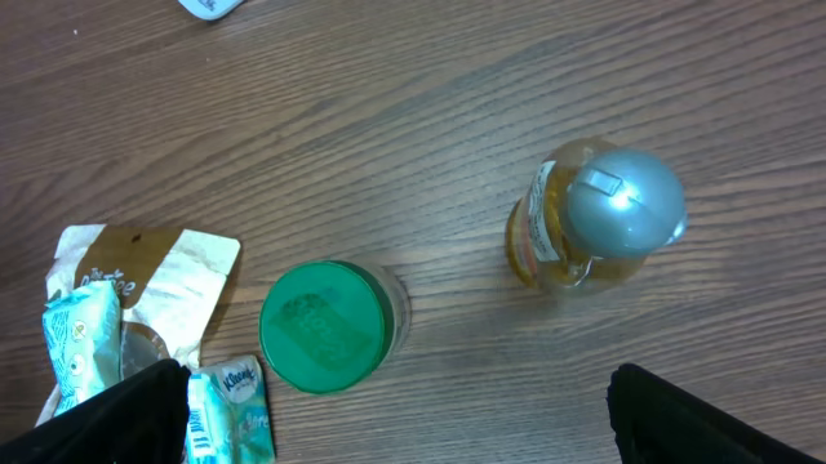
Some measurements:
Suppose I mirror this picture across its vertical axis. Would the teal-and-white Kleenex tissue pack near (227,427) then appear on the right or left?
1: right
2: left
1
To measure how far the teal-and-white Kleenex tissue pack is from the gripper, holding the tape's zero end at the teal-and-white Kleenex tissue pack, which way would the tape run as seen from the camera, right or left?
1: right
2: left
1
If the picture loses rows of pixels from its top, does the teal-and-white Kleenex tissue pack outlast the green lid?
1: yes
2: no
1
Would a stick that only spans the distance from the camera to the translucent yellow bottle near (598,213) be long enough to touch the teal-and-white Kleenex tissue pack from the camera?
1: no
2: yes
1
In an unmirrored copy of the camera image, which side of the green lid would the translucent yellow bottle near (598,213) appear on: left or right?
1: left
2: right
2
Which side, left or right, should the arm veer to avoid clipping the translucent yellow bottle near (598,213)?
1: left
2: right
1
